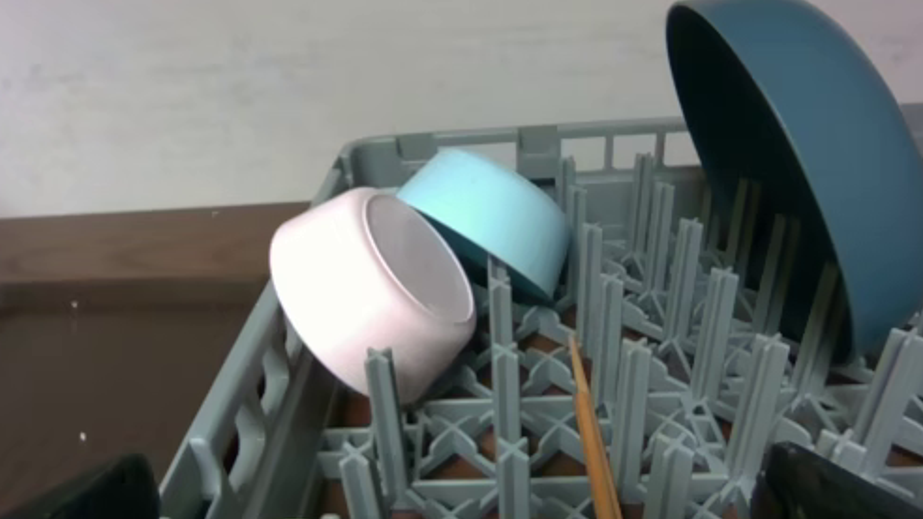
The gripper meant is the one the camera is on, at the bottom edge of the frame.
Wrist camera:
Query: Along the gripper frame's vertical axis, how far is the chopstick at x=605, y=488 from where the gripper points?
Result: 12.2 centimetres down
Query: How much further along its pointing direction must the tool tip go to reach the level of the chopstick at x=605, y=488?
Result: 13.1 centimetres
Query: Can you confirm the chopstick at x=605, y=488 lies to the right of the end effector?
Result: yes
